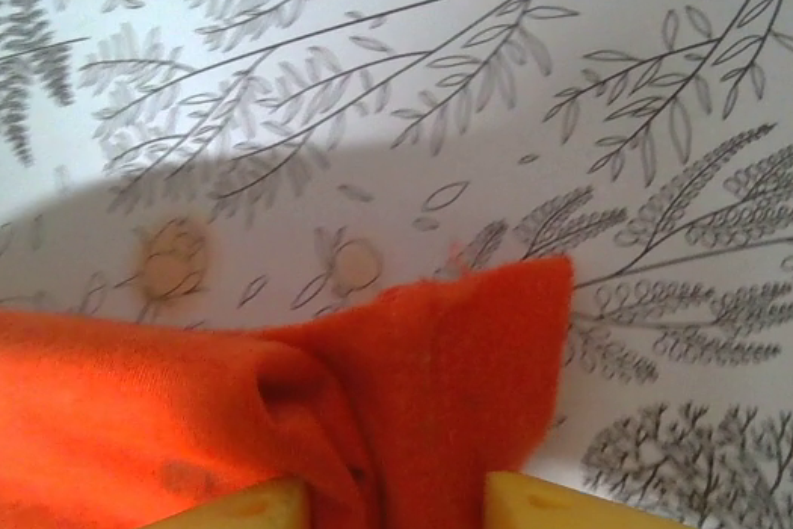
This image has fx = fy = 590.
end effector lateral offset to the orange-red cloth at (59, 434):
6cm to the left
